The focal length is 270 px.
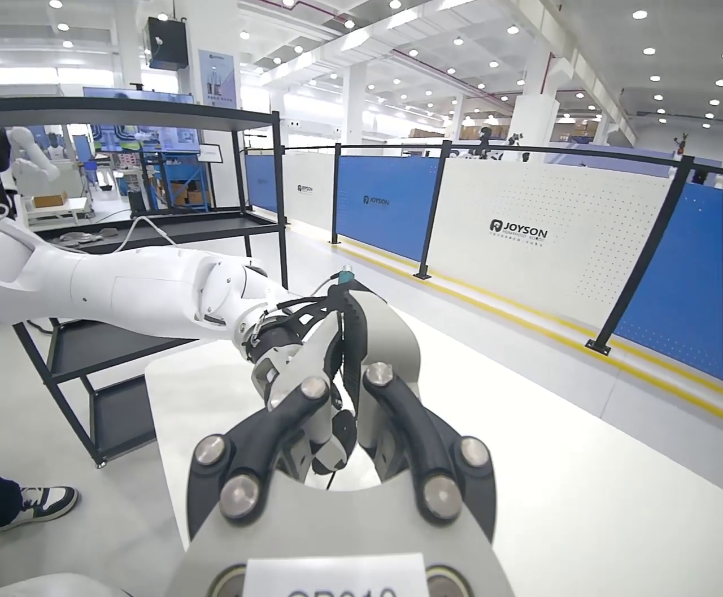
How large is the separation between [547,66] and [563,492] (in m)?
4.769

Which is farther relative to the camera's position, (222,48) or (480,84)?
(480,84)

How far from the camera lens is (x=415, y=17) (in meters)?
3.226

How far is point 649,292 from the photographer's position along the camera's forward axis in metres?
1.202

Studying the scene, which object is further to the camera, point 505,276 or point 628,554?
point 505,276

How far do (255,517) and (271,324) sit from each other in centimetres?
24.6

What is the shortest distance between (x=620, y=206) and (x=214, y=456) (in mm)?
1711

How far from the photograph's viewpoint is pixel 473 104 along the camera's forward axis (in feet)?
14.661

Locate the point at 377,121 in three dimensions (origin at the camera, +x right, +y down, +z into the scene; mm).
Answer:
(426, -2911, 4767)

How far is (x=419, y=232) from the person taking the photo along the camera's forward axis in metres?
1.851

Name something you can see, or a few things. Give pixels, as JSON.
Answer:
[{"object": "thin black strap", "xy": [336, 298]}]

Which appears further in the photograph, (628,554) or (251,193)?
(251,193)

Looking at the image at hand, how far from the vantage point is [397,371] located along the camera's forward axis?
0.302 ft

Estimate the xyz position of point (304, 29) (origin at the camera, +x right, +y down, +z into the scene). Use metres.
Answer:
(-0.665, -3.588, 3.680)

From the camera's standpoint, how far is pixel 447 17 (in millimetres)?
3127

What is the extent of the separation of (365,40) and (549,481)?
5052 mm

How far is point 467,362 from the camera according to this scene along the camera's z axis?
0.552 meters

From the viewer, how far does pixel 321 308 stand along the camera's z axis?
302 mm
